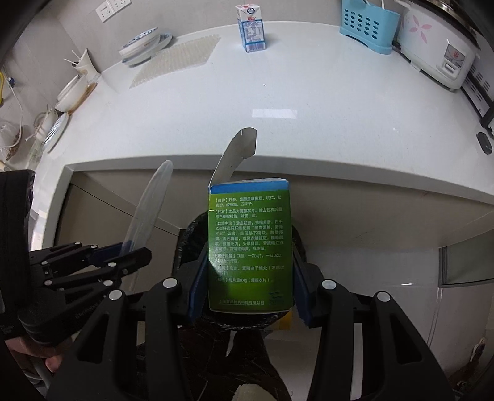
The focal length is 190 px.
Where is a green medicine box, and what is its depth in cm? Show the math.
Position in the image: (249, 243)
Opposite edges: (207, 246), (292, 246)
Apparent span = 292 - 207 = 85 px
Actual span ≈ 4.6 cm
Distance from the camera = focal length · actual span / apparent span = 190 · 4.6 / 85 = 10.3 cm
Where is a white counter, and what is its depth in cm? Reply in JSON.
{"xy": [278, 92], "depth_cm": 24.4}
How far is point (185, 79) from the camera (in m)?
0.300
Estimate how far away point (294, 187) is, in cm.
31.7
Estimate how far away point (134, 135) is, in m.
0.263
